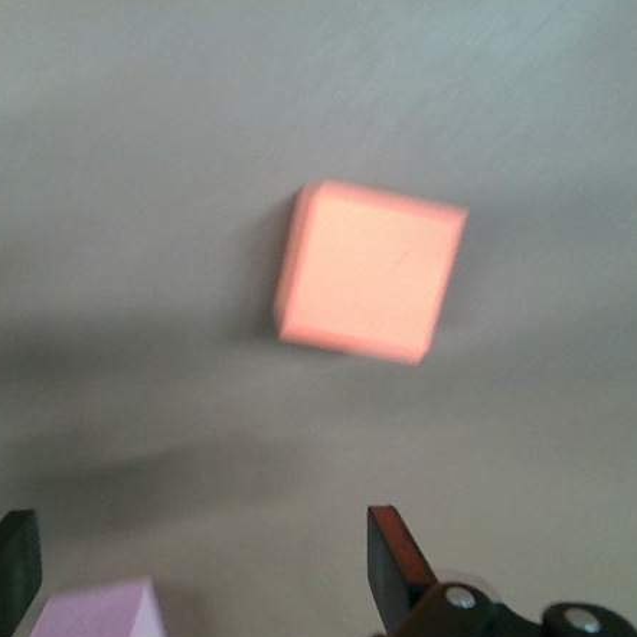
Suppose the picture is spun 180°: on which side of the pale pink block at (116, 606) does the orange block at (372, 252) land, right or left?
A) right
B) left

B

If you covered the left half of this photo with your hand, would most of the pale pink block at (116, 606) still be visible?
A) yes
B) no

B

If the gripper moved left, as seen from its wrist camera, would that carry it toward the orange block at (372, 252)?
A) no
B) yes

A

